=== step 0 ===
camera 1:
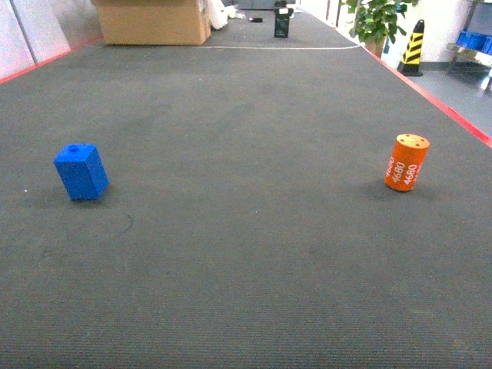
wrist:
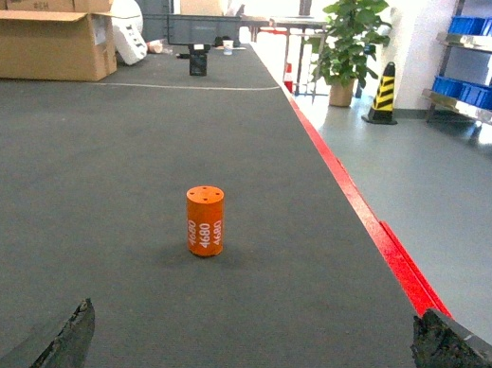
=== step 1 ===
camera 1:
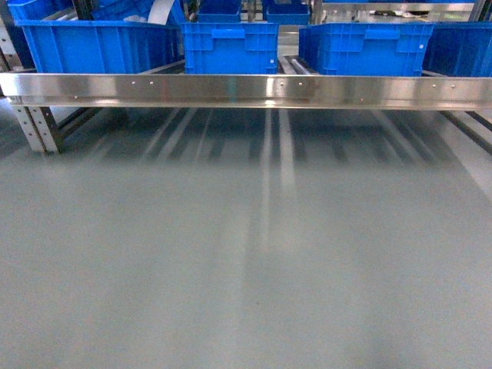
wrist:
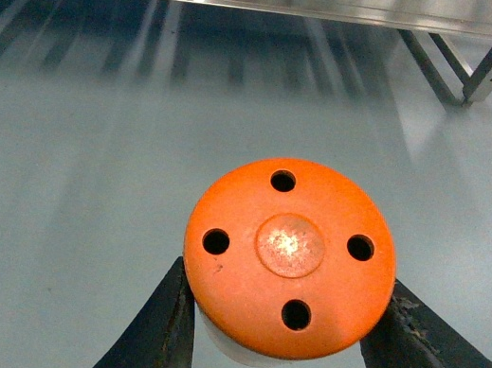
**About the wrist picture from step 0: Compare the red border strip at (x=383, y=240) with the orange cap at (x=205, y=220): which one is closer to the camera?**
From the camera's viewpoint, the closer of the red border strip at (x=383, y=240) and the orange cap at (x=205, y=220) is the orange cap.

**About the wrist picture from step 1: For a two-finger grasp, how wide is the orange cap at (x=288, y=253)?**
From the image, the width of the orange cap at (x=288, y=253) is estimated at 4.2cm.

